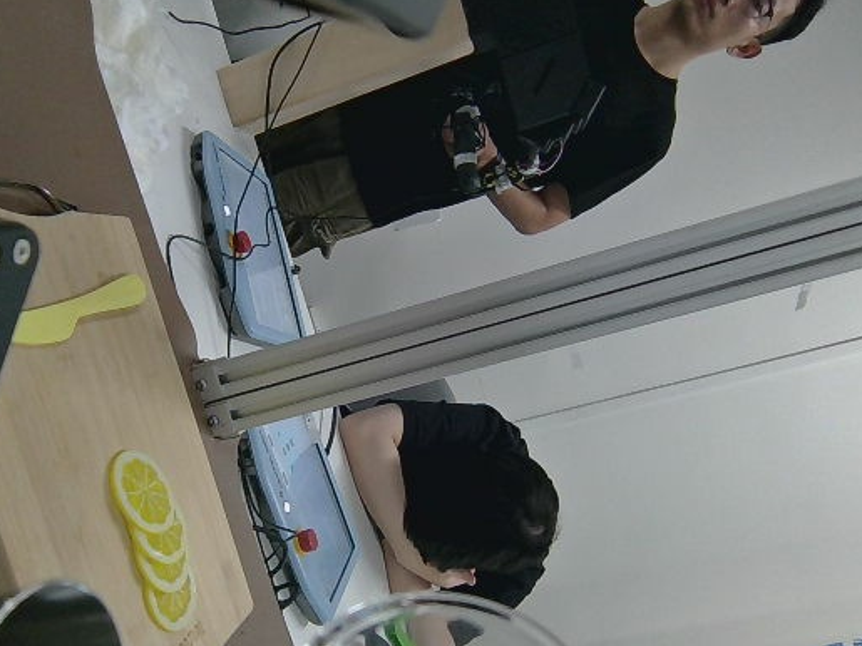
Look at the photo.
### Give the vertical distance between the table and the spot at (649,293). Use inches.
14.7 inches

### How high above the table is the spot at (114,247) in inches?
0.7 inches

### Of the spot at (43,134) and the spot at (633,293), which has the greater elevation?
the spot at (633,293)

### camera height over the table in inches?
12.4 inches

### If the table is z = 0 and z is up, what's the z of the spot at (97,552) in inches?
0.7 inches

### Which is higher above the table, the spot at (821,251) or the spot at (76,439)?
the spot at (821,251)

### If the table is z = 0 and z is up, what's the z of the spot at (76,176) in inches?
0.0 inches

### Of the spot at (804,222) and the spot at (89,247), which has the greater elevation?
the spot at (804,222)

